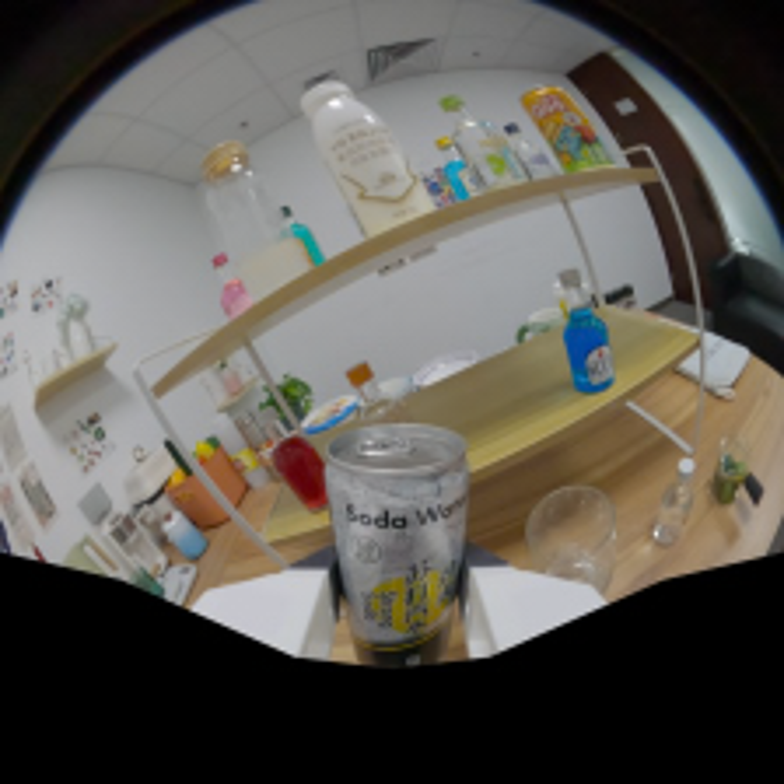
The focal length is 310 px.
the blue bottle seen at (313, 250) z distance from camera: 27.3 cm
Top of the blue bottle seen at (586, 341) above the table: 25.0 cm
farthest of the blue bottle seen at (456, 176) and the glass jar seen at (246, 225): the blue bottle
